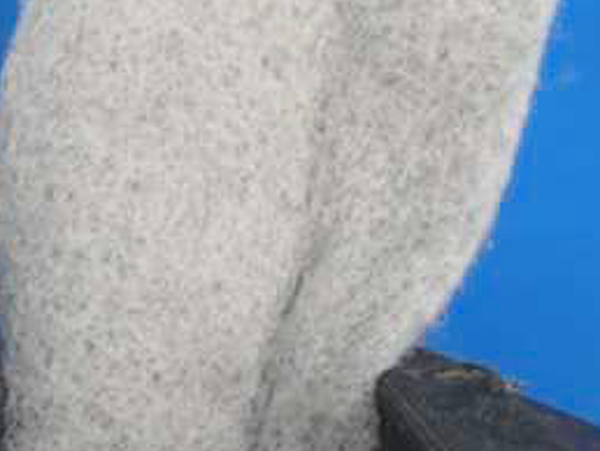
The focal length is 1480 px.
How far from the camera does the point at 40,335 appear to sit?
137 millimetres

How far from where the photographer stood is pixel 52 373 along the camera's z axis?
136 mm

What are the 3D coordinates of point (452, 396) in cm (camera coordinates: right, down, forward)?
(1.3, 1.5, 13.1)

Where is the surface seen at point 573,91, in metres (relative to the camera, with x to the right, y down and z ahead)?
(0.040, -0.020, 0.223)

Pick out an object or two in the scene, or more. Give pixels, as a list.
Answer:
- sponge (296, 105)

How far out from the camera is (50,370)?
0.136 metres

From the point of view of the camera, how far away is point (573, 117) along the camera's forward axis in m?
0.222

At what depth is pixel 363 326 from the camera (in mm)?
139

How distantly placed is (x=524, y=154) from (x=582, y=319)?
0.084 feet

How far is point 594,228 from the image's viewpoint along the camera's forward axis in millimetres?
218

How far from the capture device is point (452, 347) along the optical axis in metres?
0.215

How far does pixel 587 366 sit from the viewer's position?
213mm
